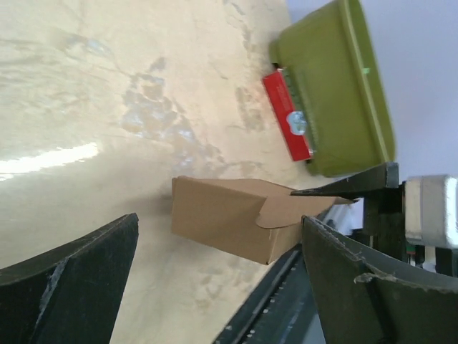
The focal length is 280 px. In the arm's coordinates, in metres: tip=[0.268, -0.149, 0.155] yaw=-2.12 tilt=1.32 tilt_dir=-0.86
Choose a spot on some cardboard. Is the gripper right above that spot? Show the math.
Cardboard: pixel (244, 218)
Where the gripper would land: (88, 238)
Gap right in the image ≈ 0.064 m
Gap up in the image ≈ 0.013 m
Image right, in the arm's axes = (cos(yaw), sin(yaw)) = (cos(-2.12), sin(-2.12)) = (-0.522, -0.853)
Image up, in the arm's axes = (-sin(yaw), cos(yaw)) = (0.853, -0.522)
Move = gap right · image right + gap up · image up = 0.064 · (-0.522, -0.853) + 0.013 · (0.853, -0.522) = (-0.022, -0.061) m
Target = tip + move = (0.268, -0.149) + (-0.022, -0.061) = (0.246, -0.210) m
Distance to move = √((-0.022)² + (-0.061)²) = 0.065 m
Lined up (within 0.02 m)? 0.065 ≥ 0.02, so no
